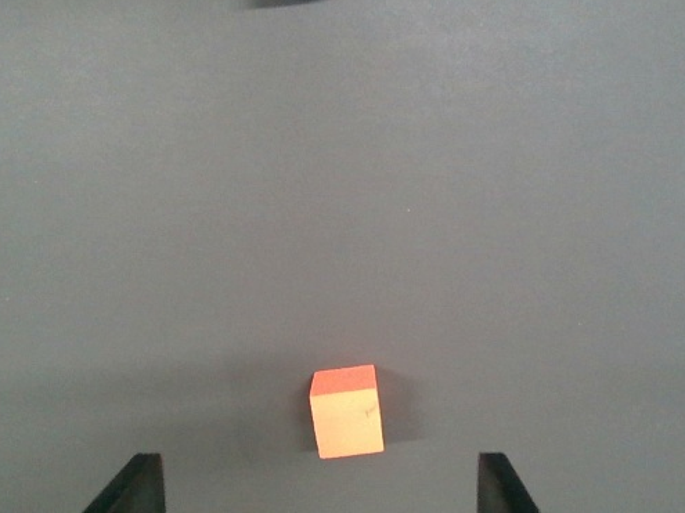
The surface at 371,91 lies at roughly 49.3 centimetres from the camera.
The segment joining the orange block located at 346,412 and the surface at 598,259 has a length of 28.1 centimetres.
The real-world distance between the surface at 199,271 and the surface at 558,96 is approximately 37.3 centimetres.
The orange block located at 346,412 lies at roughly 48.1 centimetres from the camera.
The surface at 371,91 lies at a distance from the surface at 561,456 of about 41.3 centimetres.
